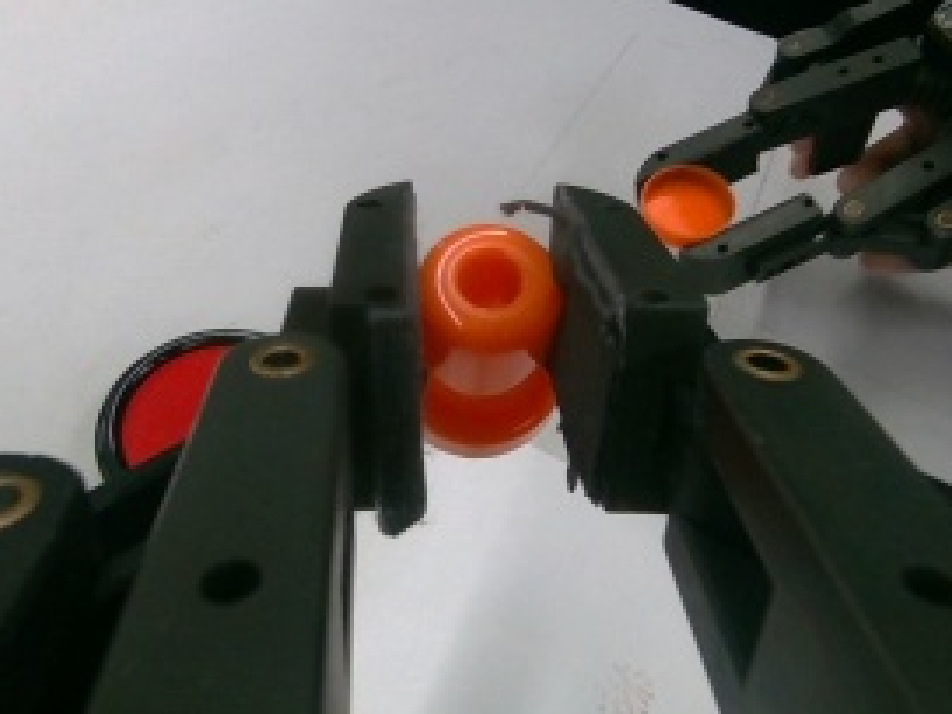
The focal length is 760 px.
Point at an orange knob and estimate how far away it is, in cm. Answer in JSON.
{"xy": [488, 292], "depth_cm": 10.6}
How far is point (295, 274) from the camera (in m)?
0.271
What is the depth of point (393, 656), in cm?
19.2
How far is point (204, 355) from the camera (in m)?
0.227
